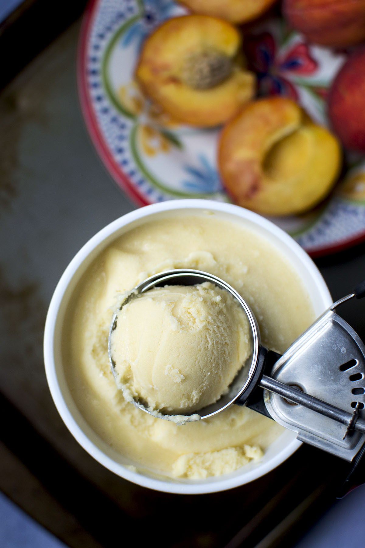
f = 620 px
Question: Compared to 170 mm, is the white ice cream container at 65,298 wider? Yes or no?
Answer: No.

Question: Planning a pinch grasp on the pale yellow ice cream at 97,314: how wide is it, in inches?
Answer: 4.1

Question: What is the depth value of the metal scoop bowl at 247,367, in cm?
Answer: 23.6

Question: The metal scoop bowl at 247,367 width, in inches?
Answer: 2.2

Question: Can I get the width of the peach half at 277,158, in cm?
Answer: 5.8

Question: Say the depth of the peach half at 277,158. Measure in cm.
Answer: 30.4

